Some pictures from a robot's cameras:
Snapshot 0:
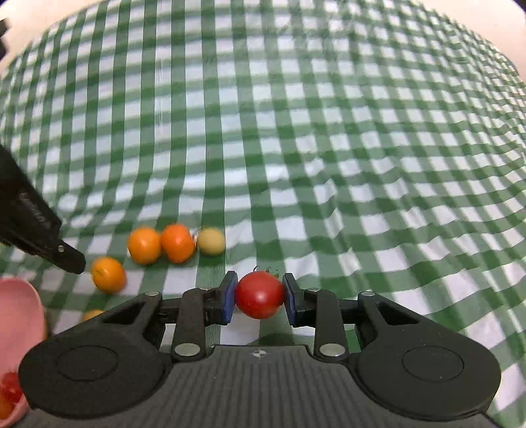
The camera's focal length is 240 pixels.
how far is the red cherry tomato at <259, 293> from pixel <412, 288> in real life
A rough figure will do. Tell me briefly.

About 160 mm, straight-line.

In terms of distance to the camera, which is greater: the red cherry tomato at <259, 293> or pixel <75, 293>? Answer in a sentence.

It would be pixel <75, 293>.

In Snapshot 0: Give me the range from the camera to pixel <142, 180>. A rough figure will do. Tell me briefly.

Depth: 357 mm.

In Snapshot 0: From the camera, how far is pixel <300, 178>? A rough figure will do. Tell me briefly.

Roughly 341 mm from the viewpoint.

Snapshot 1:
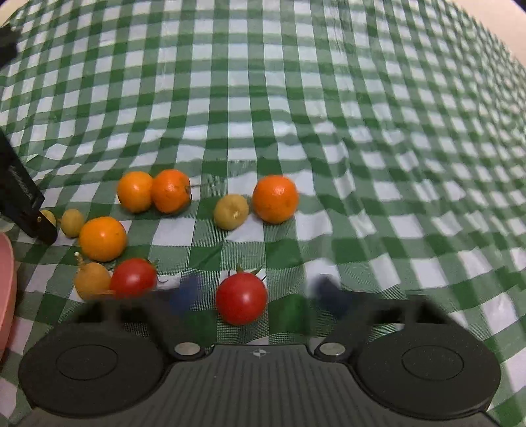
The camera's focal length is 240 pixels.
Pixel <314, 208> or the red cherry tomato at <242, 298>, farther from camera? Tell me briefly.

Pixel <314, 208>, I'd say.

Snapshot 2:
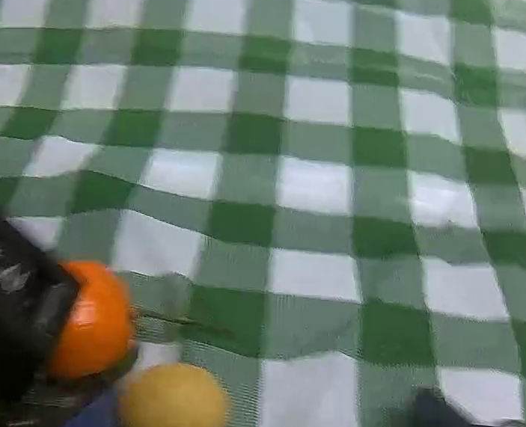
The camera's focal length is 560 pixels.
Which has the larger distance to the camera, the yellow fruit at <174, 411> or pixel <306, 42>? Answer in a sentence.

Pixel <306, 42> is more distant.

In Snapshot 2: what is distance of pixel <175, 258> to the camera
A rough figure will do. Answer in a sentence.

The camera is 205 mm from pixel <175, 258>.

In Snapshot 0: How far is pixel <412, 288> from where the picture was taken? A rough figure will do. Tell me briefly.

Around 192 mm.

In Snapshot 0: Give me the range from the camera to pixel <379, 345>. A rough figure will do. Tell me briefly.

Somewhere near 54 mm.

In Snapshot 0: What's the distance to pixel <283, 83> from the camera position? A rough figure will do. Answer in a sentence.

The camera is 402 mm from pixel <283, 83>.

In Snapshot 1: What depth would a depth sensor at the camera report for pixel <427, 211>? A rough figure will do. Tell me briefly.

215 mm or so.

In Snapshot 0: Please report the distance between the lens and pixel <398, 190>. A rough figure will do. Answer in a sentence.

The depth is 305 mm.

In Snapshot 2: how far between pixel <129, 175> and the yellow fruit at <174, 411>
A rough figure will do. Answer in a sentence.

I get 141 mm.

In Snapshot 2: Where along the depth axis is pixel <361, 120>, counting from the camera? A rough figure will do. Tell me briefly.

Estimated at 285 mm.

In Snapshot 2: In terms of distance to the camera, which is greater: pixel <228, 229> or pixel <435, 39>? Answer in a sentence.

Pixel <435, 39> lies farther out.

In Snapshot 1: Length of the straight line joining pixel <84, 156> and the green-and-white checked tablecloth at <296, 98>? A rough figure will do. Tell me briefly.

Approximately 328 mm.

